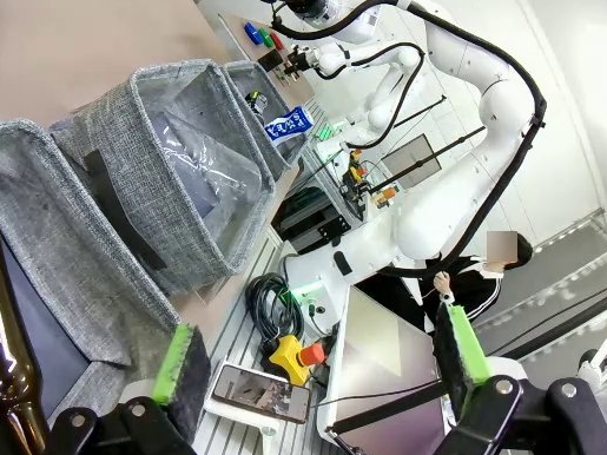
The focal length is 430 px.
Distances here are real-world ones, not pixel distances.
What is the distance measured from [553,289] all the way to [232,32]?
3109 millimetres

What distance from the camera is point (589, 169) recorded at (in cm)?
322.9

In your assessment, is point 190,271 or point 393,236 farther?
point 393,236

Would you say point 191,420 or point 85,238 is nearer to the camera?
point 191,420

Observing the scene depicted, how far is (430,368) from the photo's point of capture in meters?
1.17

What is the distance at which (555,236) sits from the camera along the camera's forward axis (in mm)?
3555

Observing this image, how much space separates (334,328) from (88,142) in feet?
2.76

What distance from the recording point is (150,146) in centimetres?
34.7

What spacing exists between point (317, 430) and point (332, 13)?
2.879ft

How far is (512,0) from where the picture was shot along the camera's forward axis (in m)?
2.76

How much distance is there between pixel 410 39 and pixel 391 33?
0.16 m

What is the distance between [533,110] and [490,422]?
32.66 inches

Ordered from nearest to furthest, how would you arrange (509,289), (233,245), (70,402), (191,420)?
1. (191,420)
2. (70,402)
3. (233,245)
4. (509,289)

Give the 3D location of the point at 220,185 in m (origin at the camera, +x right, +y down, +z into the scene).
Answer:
(-0.126, -0.063, 0.640)

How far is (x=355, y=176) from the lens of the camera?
90.84 inches

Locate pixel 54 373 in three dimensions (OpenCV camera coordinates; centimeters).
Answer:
(-18.7, 11.1, 27.1)

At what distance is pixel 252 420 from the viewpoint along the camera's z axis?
0.58m

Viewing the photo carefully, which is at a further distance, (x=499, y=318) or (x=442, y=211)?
(x=499, y=318)

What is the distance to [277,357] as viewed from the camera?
766 mm

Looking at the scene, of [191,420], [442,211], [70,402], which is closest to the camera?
[191,420]

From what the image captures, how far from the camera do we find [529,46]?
289.7 centimetres

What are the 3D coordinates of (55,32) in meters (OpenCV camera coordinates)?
(-0.317, -0.247, 0.442)

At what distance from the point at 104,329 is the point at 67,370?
5.0cm
